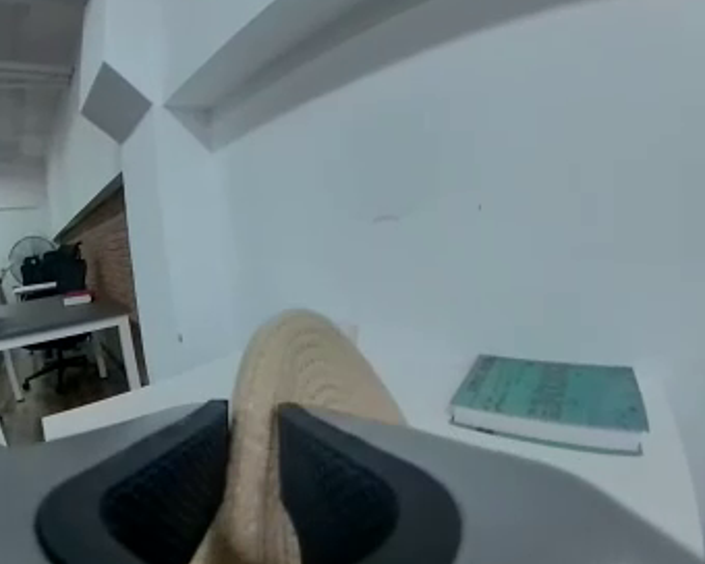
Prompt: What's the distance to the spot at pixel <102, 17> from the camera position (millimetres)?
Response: around 555 mm

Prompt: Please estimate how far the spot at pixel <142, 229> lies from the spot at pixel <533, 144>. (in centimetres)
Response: around 107.9 cm

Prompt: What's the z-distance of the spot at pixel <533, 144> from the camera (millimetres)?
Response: around 442 mm

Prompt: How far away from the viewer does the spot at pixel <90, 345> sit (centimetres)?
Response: around 216.1 cm

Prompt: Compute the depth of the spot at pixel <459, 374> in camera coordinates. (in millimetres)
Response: around 567 mm

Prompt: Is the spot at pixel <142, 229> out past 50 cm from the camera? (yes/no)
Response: yes

